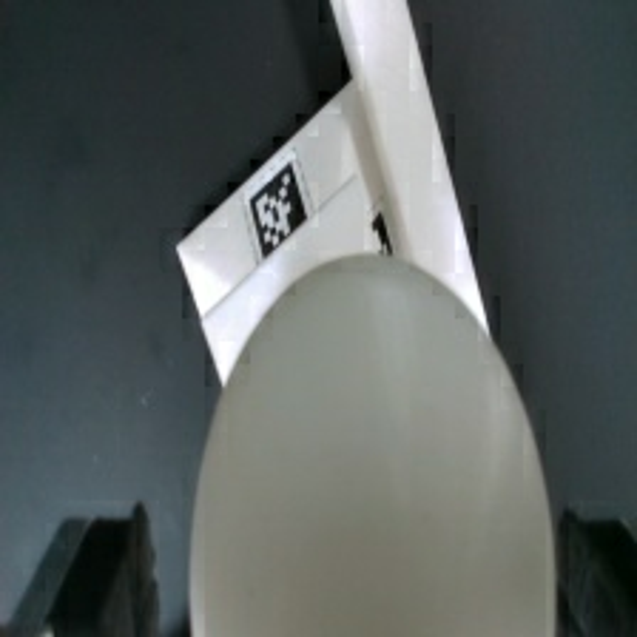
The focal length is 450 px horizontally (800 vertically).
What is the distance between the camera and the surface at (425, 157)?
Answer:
171 millimeters
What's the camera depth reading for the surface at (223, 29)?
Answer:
190 millimeters
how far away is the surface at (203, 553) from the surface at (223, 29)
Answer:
143 millimeters
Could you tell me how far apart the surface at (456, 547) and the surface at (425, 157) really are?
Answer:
106 millimeters
